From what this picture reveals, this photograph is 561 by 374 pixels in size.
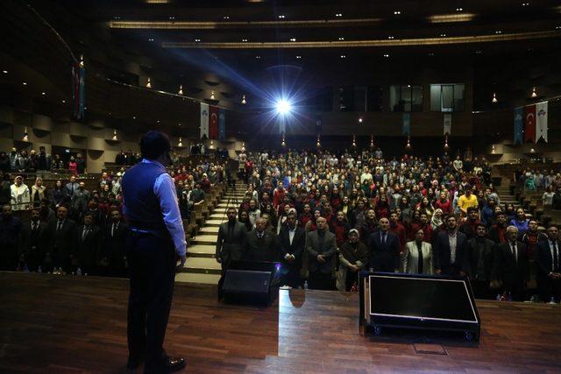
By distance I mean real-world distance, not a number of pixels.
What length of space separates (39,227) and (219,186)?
22.4 ft

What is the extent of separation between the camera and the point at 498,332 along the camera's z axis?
312 cm

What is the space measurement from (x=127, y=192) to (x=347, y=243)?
343 cm

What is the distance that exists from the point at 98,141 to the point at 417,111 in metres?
15.4

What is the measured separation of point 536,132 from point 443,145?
517 centimetres

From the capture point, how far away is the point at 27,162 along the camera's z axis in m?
10.9

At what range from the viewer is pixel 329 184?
1090 cm

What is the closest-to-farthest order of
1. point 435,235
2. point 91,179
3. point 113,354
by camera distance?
point 113,354 → point 435,235 → point 91,179

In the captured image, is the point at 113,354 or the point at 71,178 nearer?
the point at 113,354

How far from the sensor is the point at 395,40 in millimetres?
18406

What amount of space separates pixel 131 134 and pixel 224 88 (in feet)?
20.0

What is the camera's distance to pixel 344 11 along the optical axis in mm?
14945

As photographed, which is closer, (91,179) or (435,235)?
(435,235)

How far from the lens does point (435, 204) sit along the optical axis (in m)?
8.88

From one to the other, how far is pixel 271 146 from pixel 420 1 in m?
11.8

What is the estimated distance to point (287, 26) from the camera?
54.0 feet

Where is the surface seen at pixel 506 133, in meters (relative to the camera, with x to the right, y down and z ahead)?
(10.64, -2.52, 20.19)

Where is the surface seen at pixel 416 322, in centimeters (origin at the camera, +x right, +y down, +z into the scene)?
(93, 93, 293)

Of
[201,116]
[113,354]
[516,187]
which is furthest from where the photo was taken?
[201,116]

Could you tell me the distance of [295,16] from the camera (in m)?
15.5

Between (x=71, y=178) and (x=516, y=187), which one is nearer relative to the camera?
(x=71, y=178)

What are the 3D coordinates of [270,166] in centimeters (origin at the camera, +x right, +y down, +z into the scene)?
(-33, -66, 1412)

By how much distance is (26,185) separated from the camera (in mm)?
9016
